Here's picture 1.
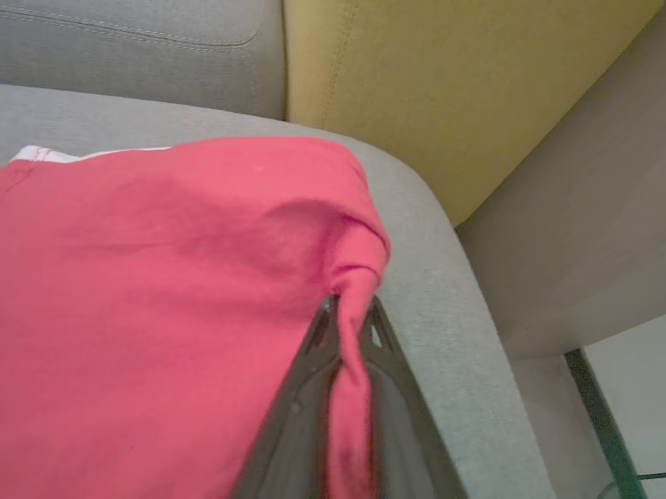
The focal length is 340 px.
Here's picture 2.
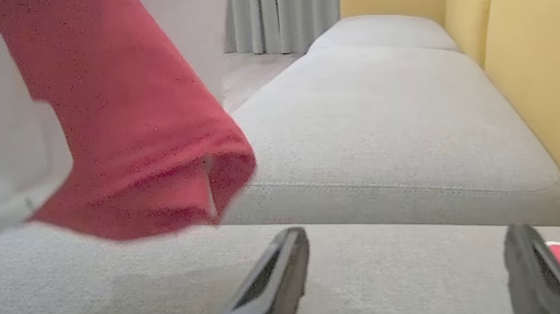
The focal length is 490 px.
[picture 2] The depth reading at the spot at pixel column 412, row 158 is 63.5 cm.
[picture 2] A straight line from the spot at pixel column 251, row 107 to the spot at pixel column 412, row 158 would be 36.9 cm long.
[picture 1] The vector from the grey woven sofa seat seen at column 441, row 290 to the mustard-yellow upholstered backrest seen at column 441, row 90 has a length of 20.8 cm.
